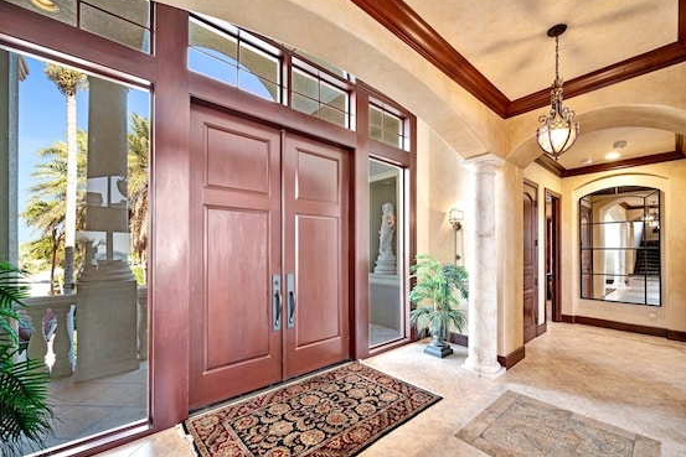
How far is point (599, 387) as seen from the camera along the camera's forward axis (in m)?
2.93

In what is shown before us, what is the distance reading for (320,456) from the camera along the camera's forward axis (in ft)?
6.70

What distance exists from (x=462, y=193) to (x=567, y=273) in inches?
119

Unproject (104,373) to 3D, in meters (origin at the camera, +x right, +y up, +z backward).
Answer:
(-1.78, -1.10, -2.43)

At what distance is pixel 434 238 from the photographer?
464 centimetres

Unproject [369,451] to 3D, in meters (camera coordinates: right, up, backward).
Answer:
(0.18, -1.52, -2.08)

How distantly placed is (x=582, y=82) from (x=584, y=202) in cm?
357

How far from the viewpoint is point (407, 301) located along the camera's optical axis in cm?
445

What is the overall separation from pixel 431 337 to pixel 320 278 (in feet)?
7.12

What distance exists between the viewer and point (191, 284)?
266 cm

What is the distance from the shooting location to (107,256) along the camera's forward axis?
95.8 inches

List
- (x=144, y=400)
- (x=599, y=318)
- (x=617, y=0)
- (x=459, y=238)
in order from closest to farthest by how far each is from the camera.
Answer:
(x=617, y=0) → (x=144, y=400) → (x=459, y=238) → (x=599, y=318)

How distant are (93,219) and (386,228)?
3.48 meters

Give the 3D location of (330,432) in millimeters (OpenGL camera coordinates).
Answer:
(-84, -1514, -2290)

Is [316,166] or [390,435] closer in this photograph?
[390,435]

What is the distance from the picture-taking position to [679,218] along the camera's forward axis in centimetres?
451

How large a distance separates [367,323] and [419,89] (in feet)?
8.65

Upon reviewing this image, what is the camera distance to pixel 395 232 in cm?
468

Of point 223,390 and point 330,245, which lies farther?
point 330,245

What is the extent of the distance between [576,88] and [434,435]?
129 inches

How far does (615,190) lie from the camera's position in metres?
5.24

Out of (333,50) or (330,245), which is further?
(330,245)

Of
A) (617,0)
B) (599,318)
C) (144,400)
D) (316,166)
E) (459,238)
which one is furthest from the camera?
(599,318)
